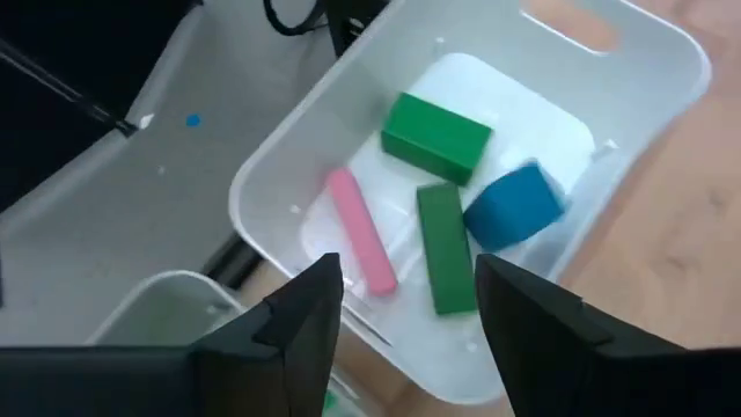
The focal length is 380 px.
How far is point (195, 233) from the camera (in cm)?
105.5
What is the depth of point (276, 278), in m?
0.224
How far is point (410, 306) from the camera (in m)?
0.218
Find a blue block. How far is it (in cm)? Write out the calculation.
Location: (515, 207)
Edge pixels: (496, 181), (530, 235)
Apparent size = √((530 - 496)² + (235 - 181)²) = 64 px
Physical size ≈ 3.0 cm
Distance = focal length × physical size / apparent size = 380 × 3.0 / 64 = 17.8 cm
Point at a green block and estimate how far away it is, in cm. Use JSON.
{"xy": [435, 137], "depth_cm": 21.4}
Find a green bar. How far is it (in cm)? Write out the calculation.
Location: (442, 250)
Edge pixels: (436, 185), (457, 313)
Apparent size = √((457 - 436)² + (313 - 185)²) = 130 px
Physical size ≈ 7.3 cm
Distance = focal length × physical size / apparent size = 380 × 7.3 / 130 = 21.3 cm
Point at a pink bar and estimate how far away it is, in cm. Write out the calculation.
Location: (360, 232)
Edge pixels: (336, 171), (386, 295)
Apparent size = √((386 - 336)² + (295 - 171)²) = 134 px
Physical size ≈ 7.8 cm
Distance = focal length × physical size / apparent size = 380 × 7.8 / 134 = 22.1 cm
